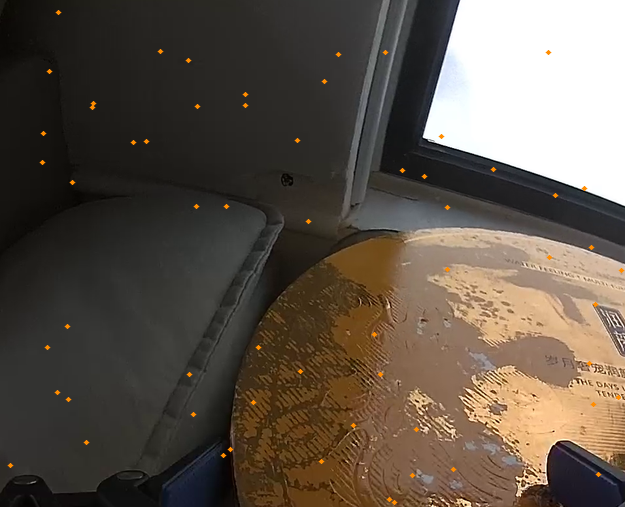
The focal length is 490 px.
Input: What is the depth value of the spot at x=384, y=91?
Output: 0.460m
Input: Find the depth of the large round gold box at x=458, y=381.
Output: 0.163m
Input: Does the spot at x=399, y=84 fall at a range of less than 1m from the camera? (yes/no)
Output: yes
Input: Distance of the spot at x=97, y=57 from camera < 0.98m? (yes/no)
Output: yes
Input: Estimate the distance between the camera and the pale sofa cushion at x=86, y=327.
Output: 0.285m
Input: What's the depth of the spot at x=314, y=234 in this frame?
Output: 0.467m
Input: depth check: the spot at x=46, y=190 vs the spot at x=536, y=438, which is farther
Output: the spot at x=46, y=190
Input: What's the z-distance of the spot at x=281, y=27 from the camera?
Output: 0.388m
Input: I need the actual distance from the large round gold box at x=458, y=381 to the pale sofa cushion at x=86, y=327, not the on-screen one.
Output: 0.233m
